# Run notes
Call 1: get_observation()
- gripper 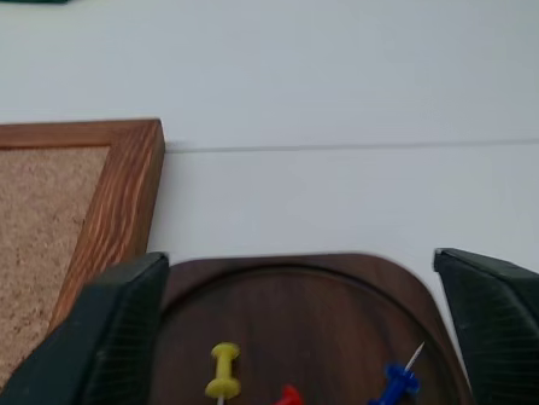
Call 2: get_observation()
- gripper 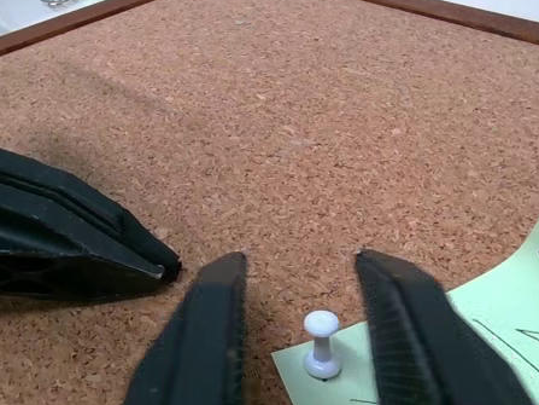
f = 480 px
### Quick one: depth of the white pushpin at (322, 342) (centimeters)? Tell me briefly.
9.2 centimetres or so.

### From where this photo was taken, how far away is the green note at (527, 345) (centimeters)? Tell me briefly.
The green note at (527, 345) sits about 9.9 centimetres away.

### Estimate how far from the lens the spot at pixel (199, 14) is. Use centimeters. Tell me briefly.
I'd say 25.2 centimetres.

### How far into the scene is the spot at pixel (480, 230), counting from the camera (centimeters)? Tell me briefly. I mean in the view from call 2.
It's 12.6 centimetres away.

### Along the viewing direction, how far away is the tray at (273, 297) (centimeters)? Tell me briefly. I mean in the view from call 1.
Roughly 14.9 centimetres from the viewpoint.

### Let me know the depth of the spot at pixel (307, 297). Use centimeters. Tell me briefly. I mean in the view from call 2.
Roughly 11.2 centimetres from the viewpoint.

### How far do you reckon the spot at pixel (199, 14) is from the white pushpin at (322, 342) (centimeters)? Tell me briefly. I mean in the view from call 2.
They're about 20.8 centimetres apart.

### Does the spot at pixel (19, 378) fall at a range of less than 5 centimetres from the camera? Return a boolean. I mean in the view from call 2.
False

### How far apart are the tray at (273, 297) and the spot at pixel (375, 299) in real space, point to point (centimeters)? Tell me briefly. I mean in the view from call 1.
Estimated: 3.2 centimetres.

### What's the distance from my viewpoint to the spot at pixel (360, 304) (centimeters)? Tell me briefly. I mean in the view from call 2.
Looks like 11.0 centimetres.

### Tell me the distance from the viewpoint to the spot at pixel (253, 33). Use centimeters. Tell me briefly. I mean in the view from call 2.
I'd estimate 23.0 centimetres.

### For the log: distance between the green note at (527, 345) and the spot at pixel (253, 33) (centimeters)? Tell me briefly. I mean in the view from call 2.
Best guess: 18.2 centimetres.

